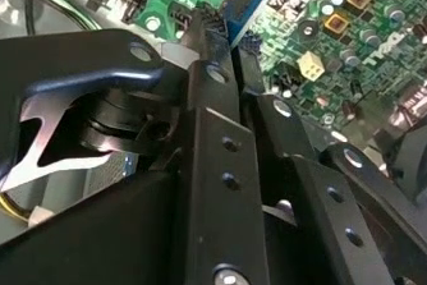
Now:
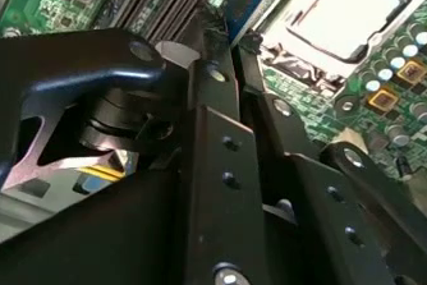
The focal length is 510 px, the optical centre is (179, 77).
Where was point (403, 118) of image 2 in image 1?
[355, 43]
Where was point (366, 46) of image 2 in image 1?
out of view
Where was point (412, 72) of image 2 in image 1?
out of view
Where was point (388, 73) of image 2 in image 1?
out of view
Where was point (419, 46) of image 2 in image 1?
out of view
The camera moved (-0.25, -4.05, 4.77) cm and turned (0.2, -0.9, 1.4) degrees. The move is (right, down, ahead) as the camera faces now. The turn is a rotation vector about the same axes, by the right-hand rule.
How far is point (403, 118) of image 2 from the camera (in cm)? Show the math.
Same point in image 1: (355, 43)
Lens distortion: small
With the camera's turn undone = (355, 43) rotated by (-0.2, 0.9, -1.4) degrees = (363, 40)
Shift in y = 40 - 118 = -78 px
Pixels from centre = 40 - 77 = -37 px
Depth = (focal length * move down - pixels from centre * move ahead) / shift = (510 * (-4.05) - (-37) * 4.77) / (-78) = (-2065.5 - (-176.49)) / (-78) = -1889.01 / (-78) = 24.2 cm
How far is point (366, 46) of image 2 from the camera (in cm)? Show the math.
Same point in image 1: out of view, so can't triangulate
Estimated depth ~ 21.1 cm
